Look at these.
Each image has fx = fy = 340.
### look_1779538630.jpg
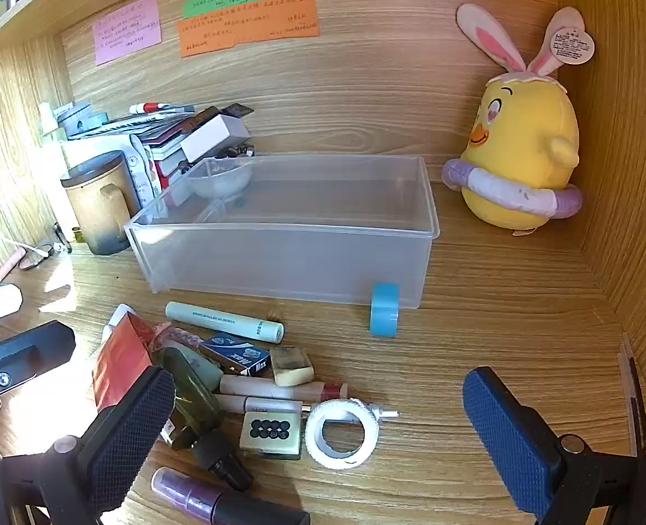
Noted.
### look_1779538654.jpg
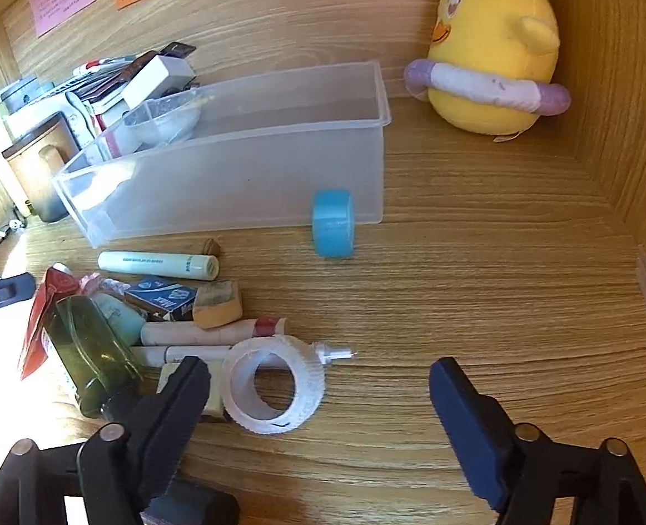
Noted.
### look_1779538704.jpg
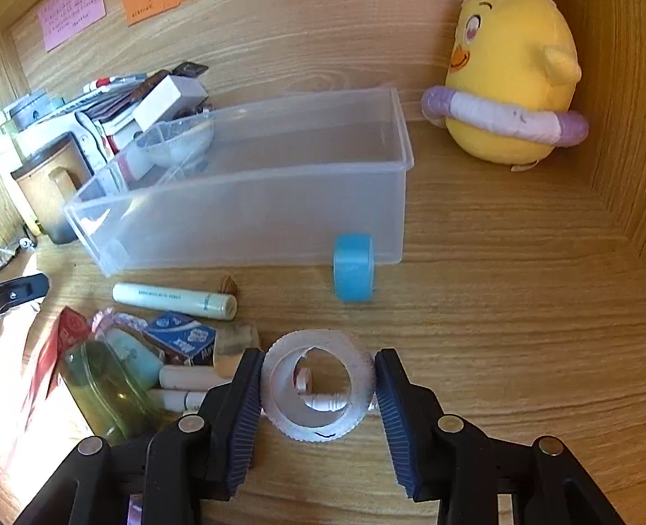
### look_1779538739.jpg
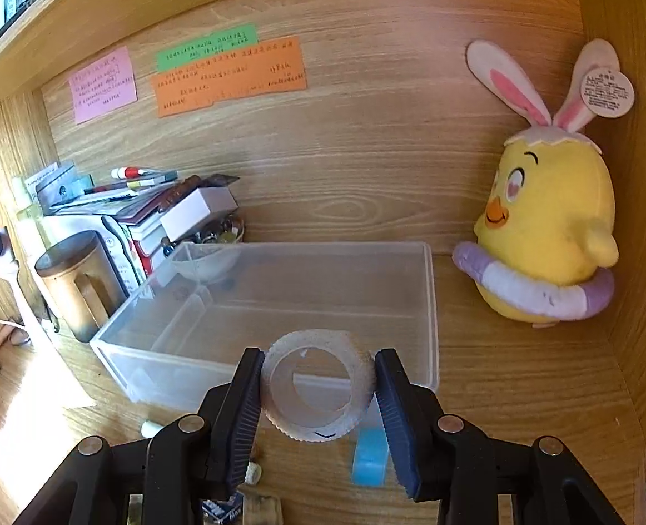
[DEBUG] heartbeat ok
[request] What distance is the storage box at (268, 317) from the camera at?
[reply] Around 13.7 inches.
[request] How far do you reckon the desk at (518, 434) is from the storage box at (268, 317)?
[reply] The distance is about 10.1 inches.
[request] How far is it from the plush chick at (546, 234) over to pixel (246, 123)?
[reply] roughly 13.4 inches
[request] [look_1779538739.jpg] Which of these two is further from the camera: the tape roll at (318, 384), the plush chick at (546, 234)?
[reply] The plush chick is further.
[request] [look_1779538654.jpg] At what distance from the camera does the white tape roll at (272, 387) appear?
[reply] 5.9 inches from the camera.
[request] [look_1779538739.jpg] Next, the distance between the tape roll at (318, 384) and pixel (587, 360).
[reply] Just about 10.2 inches.
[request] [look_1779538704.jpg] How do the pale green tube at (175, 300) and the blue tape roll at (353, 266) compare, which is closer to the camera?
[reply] Should be the blue tape roll.
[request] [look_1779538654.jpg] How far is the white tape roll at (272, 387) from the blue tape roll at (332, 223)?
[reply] Just about 3.5 inches.
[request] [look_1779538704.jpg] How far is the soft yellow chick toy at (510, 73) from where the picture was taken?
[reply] Close to 8.1 inches.
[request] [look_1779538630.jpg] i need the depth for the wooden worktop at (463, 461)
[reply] Close to 6.3 inches.
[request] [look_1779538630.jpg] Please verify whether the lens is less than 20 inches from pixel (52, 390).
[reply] yep
